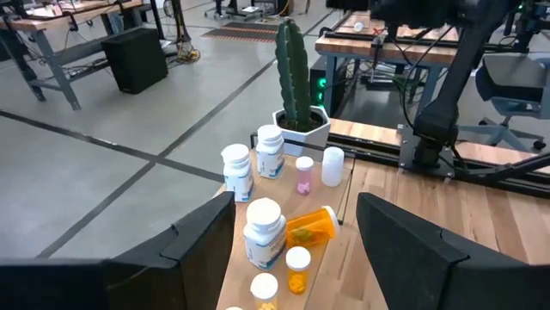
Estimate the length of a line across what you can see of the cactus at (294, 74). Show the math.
True size: about 6.2 cm
Opposite edges: (279, 76), (307, 73)
Size in pixels = sqrt((307 - 279)^2 + (76 - 73)^2) = 28 px
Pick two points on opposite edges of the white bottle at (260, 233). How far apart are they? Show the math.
True size: about 4.8 cm
Opposite edges: (243, 233), (283, 235)
Size in pixels = sqrt((283 - 243)^2 + (235 - 233)^2) = 40 px
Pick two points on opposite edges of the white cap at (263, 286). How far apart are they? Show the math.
True size: about 2.6 cm
Opposite edges: (251, 286), (278, 286)
Size in pixels = 278 - 251 = 27 px
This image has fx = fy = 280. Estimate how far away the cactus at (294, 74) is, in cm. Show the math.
Distance from the camera = focal length * true size / size in pixels = 280 * 6.2 / 28 = 62.0 cm
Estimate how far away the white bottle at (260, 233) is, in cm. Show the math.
Distance from the camera = focal length * true size / size in pixels = 280 * 4.8 / 40 = 33.6 cm
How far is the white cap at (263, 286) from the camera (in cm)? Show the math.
Distance from the camera = focal length * true size / size in pixels = 280 * 2.6 / 27 = 27.0 cm
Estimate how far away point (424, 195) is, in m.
0.65
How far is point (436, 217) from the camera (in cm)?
59.4
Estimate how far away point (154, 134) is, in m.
2.46
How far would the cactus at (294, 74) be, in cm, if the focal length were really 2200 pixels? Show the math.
Distance from the camera = focal length * true size / size in pixels = 2200 * 6.2 / 28 = 487.1 cm
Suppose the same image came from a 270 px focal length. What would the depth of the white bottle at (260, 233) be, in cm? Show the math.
Distance from the camera = focal length * true size / size in pixels = 270 * 4.8 / 40 = 32.4 cm
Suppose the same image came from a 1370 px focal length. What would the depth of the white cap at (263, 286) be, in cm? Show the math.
Distance from the camera = focal length * true size / size in pixels = 1370 * 2.6 / 27 = 131.9 cm
